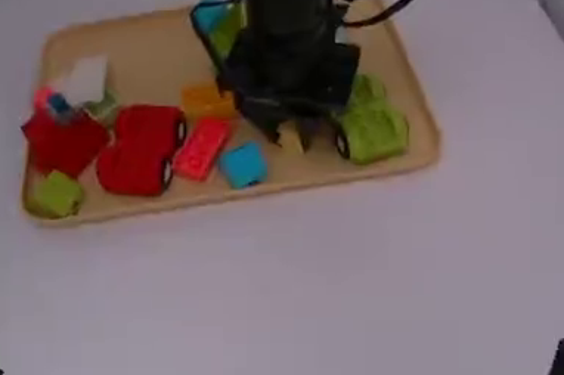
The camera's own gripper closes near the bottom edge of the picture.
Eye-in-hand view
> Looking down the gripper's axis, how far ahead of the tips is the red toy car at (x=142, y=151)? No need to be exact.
Close to 39 centimetres.
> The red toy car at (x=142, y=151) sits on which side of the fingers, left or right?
left
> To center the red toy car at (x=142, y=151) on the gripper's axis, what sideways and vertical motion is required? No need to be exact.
Move the gripper 12 centimetres to the left and 14 centimetres down.
